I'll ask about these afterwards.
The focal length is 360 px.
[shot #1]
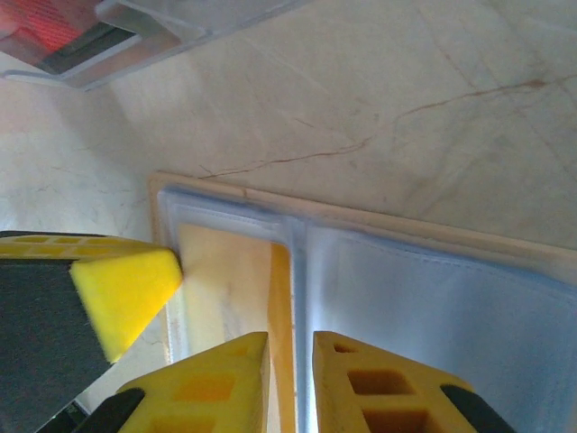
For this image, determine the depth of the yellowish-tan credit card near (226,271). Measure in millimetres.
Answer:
132
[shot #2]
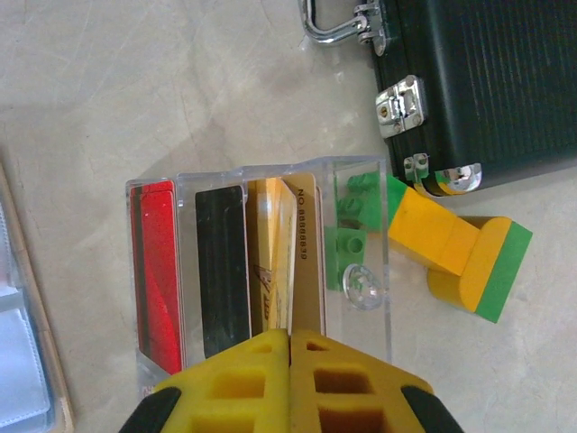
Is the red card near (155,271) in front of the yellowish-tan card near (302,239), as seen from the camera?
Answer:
Nope
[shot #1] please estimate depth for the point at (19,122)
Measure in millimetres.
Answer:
233
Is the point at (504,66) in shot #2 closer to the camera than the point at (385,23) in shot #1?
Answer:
Nope
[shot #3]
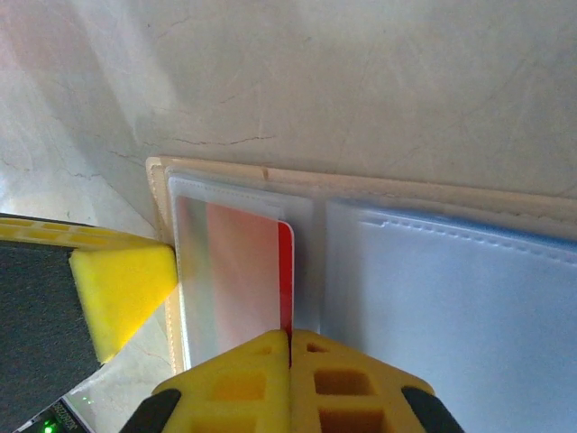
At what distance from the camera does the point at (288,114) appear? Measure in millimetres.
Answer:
87
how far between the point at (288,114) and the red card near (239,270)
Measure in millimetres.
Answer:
51
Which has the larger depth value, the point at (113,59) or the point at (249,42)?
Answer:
point at (113,59)
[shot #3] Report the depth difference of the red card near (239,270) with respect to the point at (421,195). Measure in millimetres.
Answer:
39
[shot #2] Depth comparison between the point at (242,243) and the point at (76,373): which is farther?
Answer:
point at (76,373)
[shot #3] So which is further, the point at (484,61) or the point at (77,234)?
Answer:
point at (77,234)
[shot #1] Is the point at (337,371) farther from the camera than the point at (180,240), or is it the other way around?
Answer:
point at (180,240)
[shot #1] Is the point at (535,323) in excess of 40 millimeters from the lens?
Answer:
Yep
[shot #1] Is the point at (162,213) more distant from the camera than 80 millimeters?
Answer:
Yep
